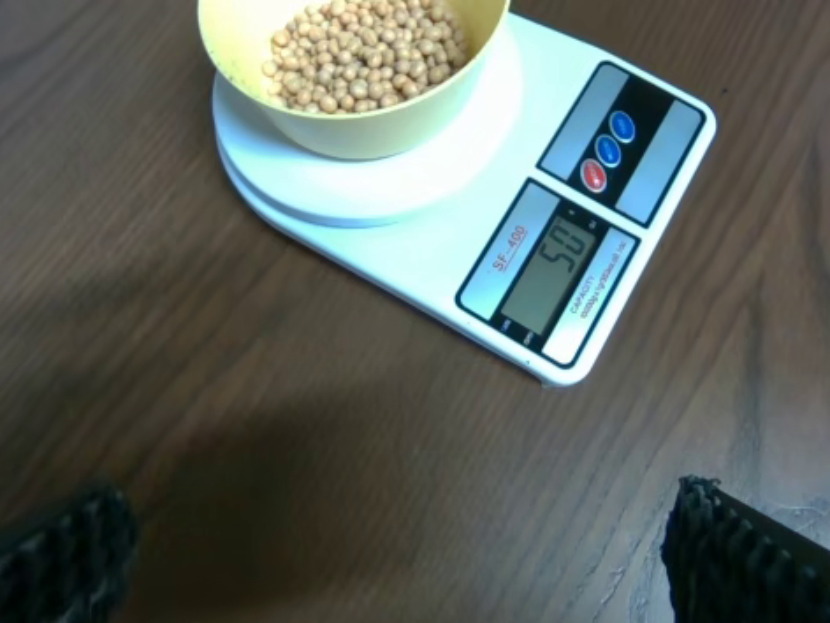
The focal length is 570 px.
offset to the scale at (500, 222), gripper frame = 0.042m right, then 0.000m up, then 0.169m forward
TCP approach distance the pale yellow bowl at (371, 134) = 0.153m
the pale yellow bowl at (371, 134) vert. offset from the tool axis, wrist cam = 0.039m up
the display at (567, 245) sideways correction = 0.070m right
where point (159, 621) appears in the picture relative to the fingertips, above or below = below
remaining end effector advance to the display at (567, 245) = 0.162m
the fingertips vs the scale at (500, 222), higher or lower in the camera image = lower
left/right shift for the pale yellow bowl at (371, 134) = 0.012m left
